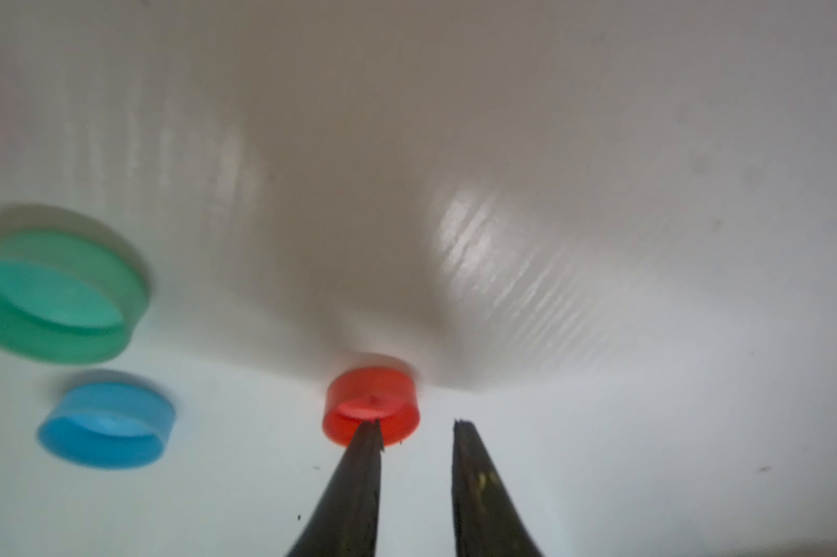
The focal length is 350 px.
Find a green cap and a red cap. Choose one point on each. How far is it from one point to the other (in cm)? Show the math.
Green cap: at (45, 293), depth ≈ 6.6 cm
Red cap: at (371, 394), depth ≈ 8.9 cm
Difference in the image plane ≈ 6.5 cm
Depth difference = 8.9 - 6.6 = 2.3 cm
Total distance = sqrt(difference in the image plane^2 + depth difference^2) = sqrt(6.5^2 + 2.3^2) = 6.9 cm
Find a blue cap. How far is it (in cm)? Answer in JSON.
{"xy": [98, 442], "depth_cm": 9.3}
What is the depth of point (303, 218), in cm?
6.6
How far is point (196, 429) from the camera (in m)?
0.099
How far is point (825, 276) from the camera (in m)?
0.096
